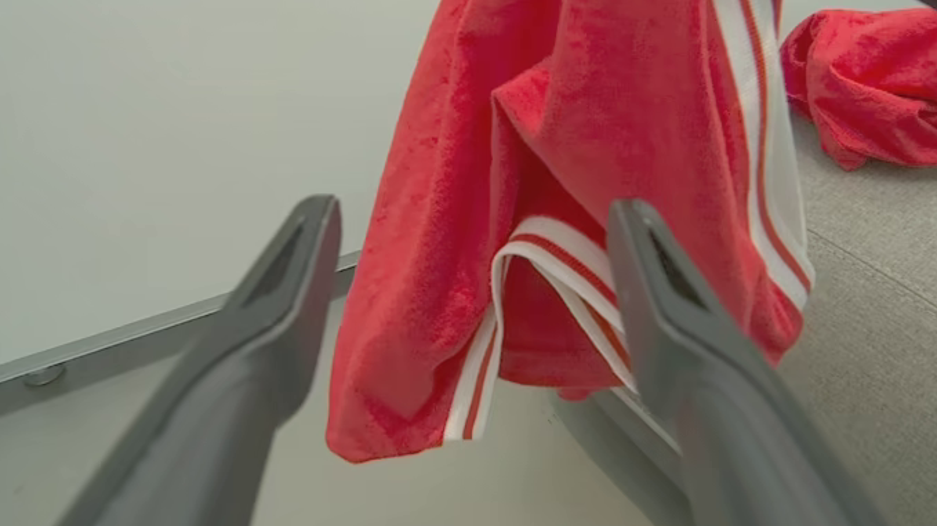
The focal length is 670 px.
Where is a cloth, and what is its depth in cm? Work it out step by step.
Pixel: (868, 61)
Edges: (889, 13), (894, 162)
Apparent span = sqrt((894 - 889)^2 + (162 - 13)^2) = 149 px
True span ≈ 10.4 cm
Depth = focal length * true span / apparent span = 670 * 10.4 / 149 = 46.8 cm
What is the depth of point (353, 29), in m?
0.668
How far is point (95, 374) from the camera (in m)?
0.733
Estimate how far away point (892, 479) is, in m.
0.405
